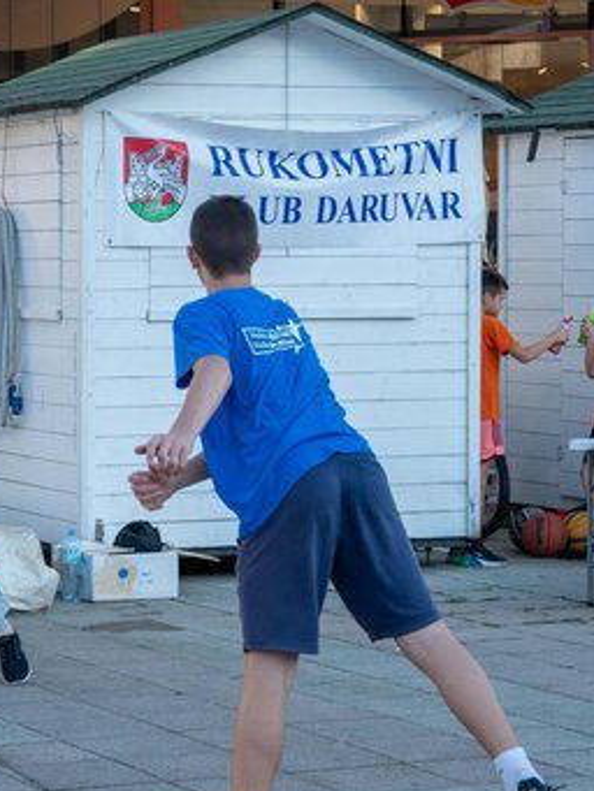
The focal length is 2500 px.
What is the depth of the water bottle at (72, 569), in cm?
1178.1
